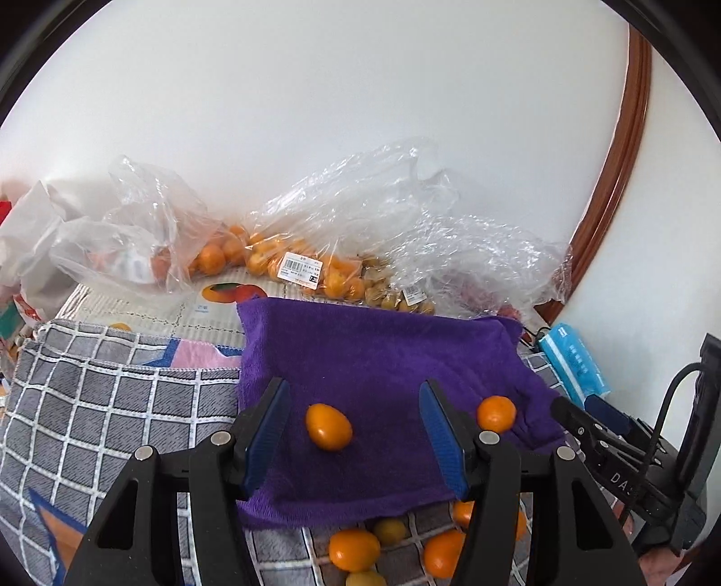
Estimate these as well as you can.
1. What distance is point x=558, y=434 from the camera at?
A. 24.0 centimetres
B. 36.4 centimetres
A
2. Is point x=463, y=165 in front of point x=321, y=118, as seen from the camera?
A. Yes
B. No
B
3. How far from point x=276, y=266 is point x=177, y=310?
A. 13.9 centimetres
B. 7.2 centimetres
A
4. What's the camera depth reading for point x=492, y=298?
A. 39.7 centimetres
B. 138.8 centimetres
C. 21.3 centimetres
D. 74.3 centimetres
A
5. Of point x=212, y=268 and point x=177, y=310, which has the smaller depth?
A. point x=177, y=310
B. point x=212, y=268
A
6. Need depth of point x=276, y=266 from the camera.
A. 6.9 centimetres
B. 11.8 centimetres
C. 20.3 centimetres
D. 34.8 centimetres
D
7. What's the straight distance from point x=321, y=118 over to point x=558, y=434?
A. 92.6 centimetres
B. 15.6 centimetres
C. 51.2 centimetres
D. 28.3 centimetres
C
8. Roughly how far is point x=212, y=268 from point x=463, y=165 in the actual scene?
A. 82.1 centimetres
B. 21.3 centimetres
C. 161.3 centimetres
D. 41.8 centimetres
D
